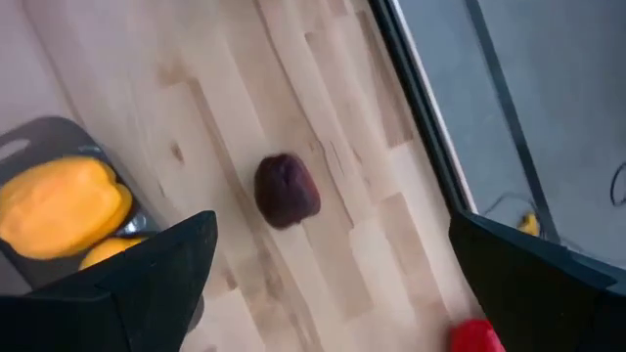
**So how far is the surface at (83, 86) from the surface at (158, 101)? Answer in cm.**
6.9

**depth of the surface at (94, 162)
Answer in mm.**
257

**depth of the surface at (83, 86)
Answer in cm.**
30.9

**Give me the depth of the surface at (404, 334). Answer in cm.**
38.8

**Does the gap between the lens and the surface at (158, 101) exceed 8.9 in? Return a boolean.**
true

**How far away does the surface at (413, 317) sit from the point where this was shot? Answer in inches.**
15.4

